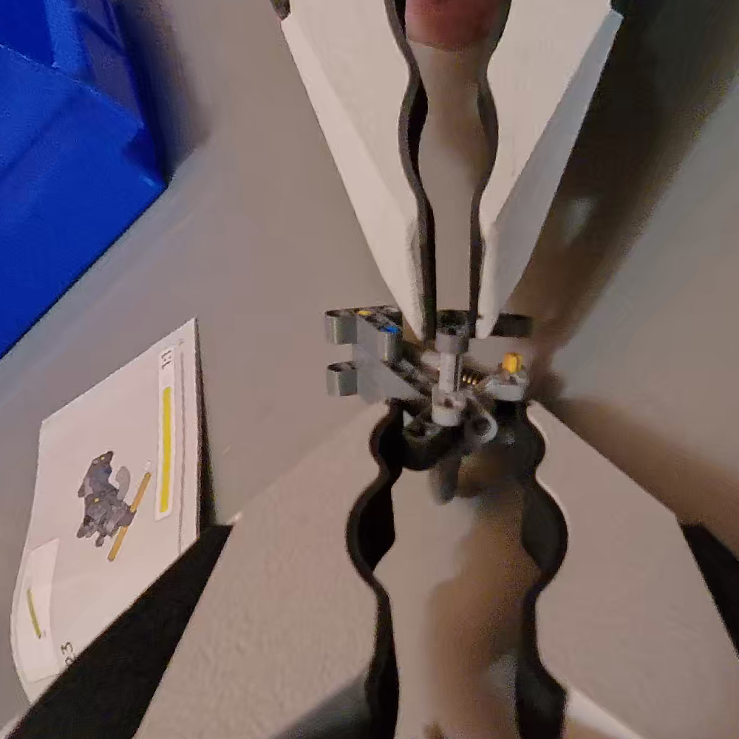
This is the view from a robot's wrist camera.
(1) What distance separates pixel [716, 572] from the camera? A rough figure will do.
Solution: Around 3 in
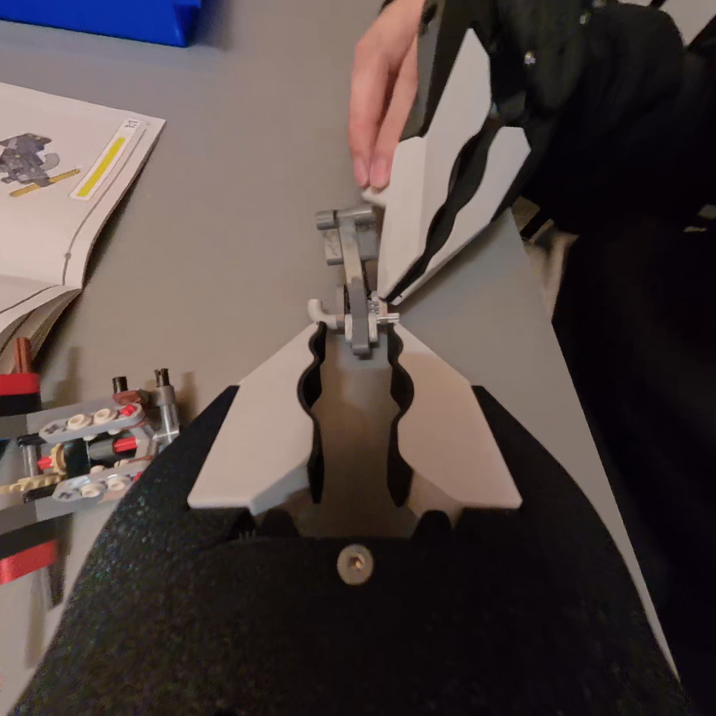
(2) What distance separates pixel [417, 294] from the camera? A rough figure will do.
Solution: Around 7 in
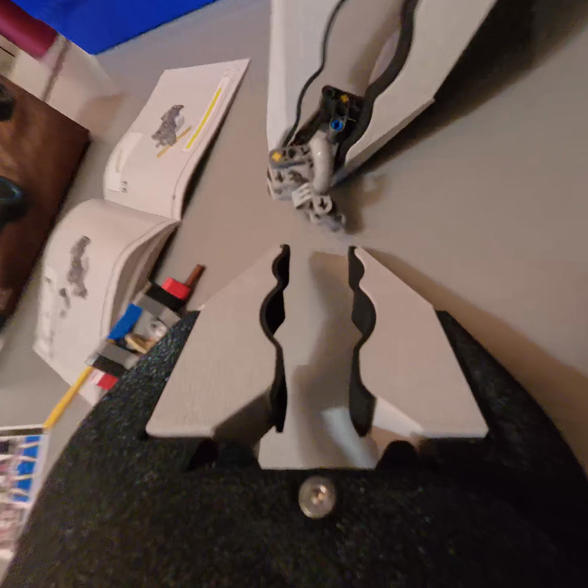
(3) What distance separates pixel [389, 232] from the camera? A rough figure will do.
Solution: Around 6 in
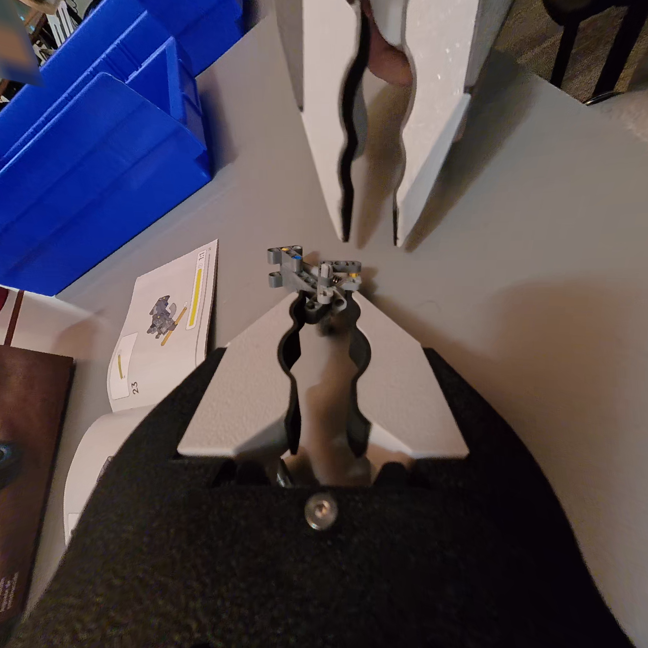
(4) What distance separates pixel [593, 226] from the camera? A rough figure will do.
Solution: Around 5 in
